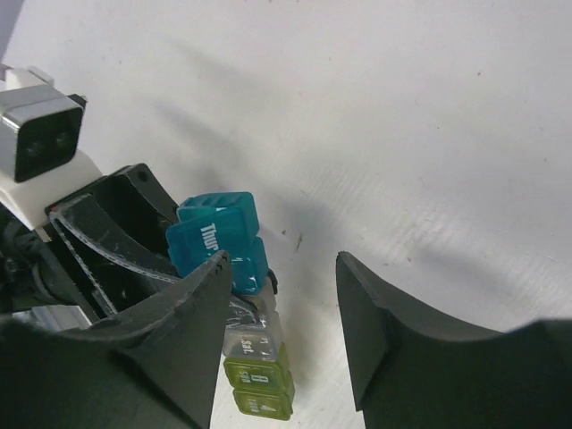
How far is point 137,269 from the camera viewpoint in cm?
18.6

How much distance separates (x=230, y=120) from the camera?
32.4 centimetres

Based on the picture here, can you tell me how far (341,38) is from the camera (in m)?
0.277

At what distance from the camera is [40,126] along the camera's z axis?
17.6 centimetres

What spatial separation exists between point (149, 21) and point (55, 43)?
7.65 inches

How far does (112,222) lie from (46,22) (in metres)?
0.493

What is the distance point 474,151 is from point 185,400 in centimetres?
22.3

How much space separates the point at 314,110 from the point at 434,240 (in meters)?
0.138

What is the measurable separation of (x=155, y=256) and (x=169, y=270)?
0.040 ft

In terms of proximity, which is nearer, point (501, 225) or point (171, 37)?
point (501, 225)

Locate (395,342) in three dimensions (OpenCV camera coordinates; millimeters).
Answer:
(22, 25, 69)

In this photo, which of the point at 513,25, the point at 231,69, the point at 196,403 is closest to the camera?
the point at 196,403

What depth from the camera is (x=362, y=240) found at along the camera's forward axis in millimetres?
257

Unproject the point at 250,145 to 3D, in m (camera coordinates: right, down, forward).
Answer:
(-0.033, -0.064, 0.311)

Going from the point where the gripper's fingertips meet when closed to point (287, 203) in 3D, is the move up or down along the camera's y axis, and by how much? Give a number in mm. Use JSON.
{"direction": "up", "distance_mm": 29}

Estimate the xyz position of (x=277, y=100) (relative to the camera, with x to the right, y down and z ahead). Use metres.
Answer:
(-0.009, -0.101, 0.301)

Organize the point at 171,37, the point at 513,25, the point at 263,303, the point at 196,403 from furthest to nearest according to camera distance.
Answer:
the point at 171,37 → the point at 513,25 → the point at 263,303 → the point at 196,403

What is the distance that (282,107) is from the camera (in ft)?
0.978

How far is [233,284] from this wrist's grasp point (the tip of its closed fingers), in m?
0.056

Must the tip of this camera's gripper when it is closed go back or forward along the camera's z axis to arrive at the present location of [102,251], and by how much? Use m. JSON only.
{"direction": "forward", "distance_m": 0.033}

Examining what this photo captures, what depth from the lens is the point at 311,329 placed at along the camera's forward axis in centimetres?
27.0

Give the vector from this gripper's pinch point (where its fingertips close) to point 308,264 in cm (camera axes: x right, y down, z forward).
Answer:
(1.8, 2.0, 12.6)

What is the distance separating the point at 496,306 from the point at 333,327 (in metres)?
0.110

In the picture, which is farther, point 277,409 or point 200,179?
point 200,179

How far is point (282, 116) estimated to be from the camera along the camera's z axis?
297mm

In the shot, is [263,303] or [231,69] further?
[231,69]

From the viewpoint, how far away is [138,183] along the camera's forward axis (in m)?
0.222
